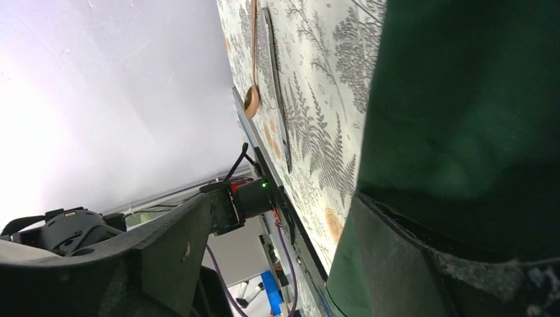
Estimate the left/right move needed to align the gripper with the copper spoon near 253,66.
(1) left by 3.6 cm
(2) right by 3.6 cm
1

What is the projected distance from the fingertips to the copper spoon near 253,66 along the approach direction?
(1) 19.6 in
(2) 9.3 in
2

